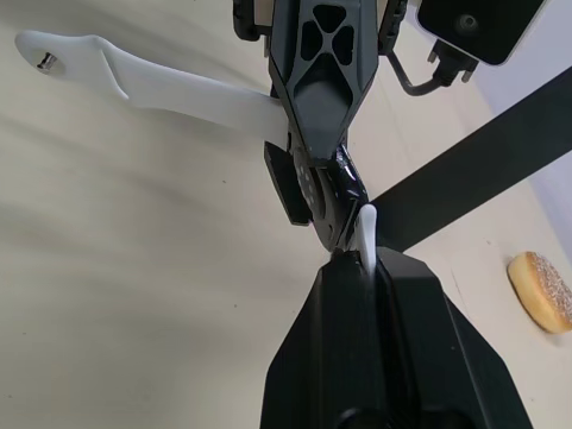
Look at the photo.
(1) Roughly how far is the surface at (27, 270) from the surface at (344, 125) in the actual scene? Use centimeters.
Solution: 12.6 centimeters
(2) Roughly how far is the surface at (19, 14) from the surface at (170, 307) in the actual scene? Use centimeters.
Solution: 15.9 centimeters
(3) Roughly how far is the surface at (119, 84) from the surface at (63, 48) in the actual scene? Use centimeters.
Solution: 1.5 centimeters
